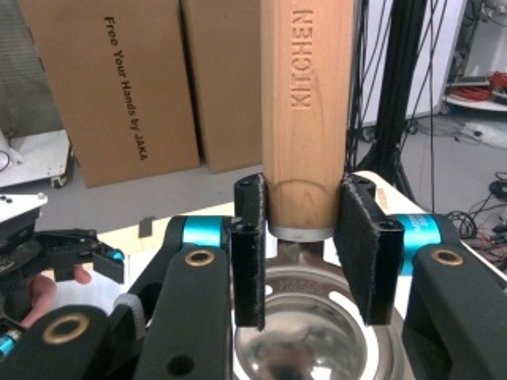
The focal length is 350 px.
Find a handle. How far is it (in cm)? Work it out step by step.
Position in the image: (303, 95)
Edges: (262, 121), (346, 121)
Size in pixels = 346 − 262 = 84 px
Actual size ≈ 2.4 cm
Depth = focal length × actual size ÷ size in pixels = 350 × 2.4 ÷ 84 = 10.0 cm
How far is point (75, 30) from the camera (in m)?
1.491
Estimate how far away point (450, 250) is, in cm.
7.0
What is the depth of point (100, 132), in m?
1.751
